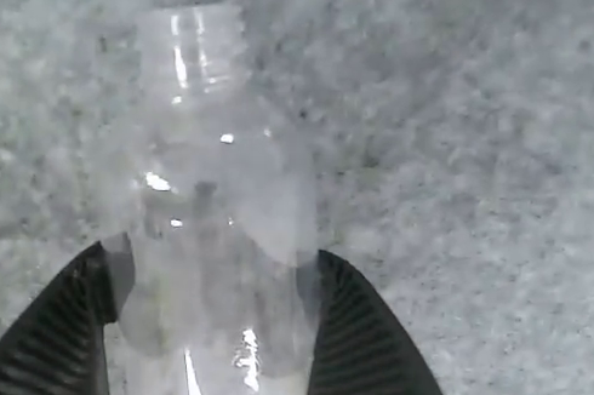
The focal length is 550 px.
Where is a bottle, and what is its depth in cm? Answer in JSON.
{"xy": [227, 241], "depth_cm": 12.1}
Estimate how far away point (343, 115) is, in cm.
12.4
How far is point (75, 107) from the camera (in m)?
0.119
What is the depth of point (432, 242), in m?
0.137
